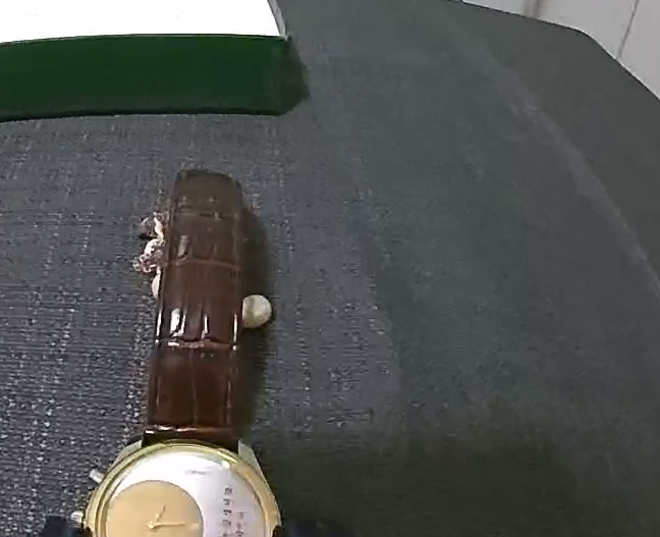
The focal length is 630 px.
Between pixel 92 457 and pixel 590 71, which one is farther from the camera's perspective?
pixel 590 71

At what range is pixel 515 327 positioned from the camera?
187 millimetres

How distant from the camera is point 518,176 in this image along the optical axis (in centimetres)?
25.4

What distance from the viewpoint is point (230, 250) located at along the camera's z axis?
155mm

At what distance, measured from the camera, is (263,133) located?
0.24m

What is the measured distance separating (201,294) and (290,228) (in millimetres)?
61

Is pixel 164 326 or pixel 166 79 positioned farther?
pixel 166 79

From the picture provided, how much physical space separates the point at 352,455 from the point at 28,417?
78 millimetres

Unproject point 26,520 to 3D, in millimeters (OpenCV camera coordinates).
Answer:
(-63, 52, 113)

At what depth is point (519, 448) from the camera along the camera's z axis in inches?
6.07

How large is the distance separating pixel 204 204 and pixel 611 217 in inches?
6.92

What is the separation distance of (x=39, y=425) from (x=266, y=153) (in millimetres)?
134

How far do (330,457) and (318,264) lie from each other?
6.6cm

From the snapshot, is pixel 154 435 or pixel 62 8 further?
pixel 62 8

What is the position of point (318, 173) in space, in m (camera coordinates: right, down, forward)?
(-0.003, -0.034, 0.226)

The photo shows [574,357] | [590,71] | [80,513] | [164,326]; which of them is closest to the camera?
[80,513]

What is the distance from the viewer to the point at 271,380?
154mm

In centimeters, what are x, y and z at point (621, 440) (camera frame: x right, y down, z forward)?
(8.7, 4.4, 16.4)

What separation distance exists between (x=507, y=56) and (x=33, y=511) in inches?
14.11

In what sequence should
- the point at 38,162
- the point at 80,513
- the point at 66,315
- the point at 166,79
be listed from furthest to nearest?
the point at 166,79 > the point at 38,162 > the point at 66,315 > the point at 80,513

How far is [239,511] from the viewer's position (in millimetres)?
109

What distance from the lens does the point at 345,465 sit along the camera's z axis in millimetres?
141

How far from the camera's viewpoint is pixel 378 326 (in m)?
0.17
